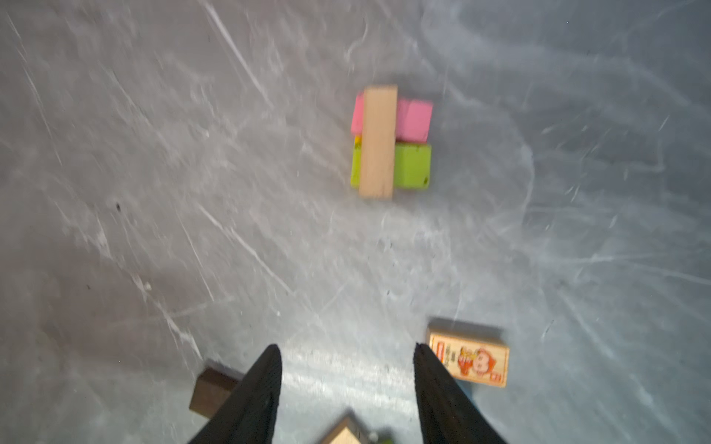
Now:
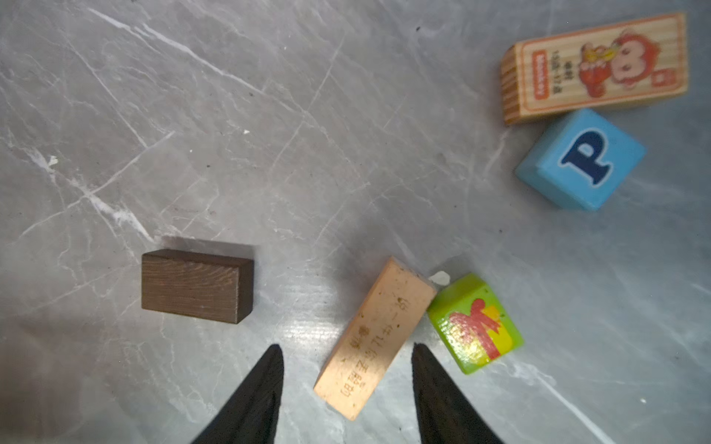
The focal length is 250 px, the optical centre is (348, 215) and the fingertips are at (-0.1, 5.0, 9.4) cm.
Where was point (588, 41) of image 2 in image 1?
[464, 345]
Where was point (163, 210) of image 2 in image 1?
[214, 342]
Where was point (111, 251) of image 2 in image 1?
[171, 356]
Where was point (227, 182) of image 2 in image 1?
[259, 339]
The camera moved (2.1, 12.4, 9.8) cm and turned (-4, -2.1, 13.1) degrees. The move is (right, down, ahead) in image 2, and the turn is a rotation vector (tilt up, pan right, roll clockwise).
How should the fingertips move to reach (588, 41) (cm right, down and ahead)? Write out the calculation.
Match in image 1: (464, 345)
Lens distortion: small, but non-square pixels can throw off triangulation
Depth by eye ≈ 10.0 cm
Right of the camera ≈ 9.7 cm
Down from the camera ≈ -6.5 cm
From the fingertips = (right, down, depth) − fingertips = (9.7, -6.5, 10.0) − (-0.1, 5.0, 9.4) = (9.8, -11.5, 0.6) cm
Between the fingers? no
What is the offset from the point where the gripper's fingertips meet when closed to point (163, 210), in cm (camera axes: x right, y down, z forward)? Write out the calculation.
Match in image 1: (214, 342)
Lens distortion: small, but non-square pixels can throw off triangulation
Depth by eye ≈ 15.1 cm
Right of the camera = (x − centre x) × depth ÷ focal length = (163 − 348) × 15.1 ÷ 250 = -11.2 cm
Down from the camera = (y − centre y) × depth ÷ focal length = (210 − 215) × 15.1 ÷ 250 = -0.3 cm
From the fingertips = (right, down, depth) − fingertips = (-11.2, -0.3, 15.1) − (-0.1, 5.0, 9.4) = (-11.1, -5.3, 5.7) cm
Between the fingers? no
